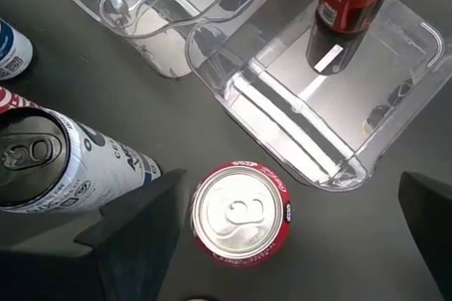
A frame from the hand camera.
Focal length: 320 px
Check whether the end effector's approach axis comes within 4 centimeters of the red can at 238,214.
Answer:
Nope
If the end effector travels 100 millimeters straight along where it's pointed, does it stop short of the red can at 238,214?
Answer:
Nope
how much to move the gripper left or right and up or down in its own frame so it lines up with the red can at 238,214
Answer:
2.6 centimeters to the left and 6.3 centimeters down
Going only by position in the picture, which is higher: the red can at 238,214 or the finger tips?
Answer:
The finger tips
